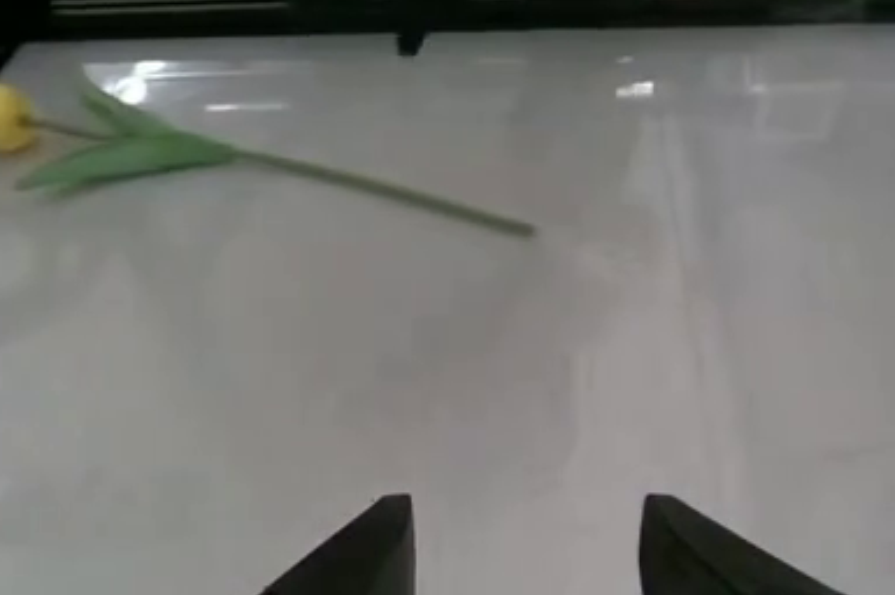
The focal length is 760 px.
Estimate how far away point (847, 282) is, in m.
0.309
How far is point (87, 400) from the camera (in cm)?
30.6
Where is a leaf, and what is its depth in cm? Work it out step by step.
Location: (131, 156)
Opposite edges: (33, 171), (222, 144)
Size in pixels = sqrt((222 - 33)**2 + (171 - 144)**2) = 191 px
Actual size ~ 10.0 cm
Distance = focal length * actual size / size in pixels = 760 * 10.0 / 191 = 39.8 cm
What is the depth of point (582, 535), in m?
0.251
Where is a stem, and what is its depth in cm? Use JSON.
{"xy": [291, 166], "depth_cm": 38.7}
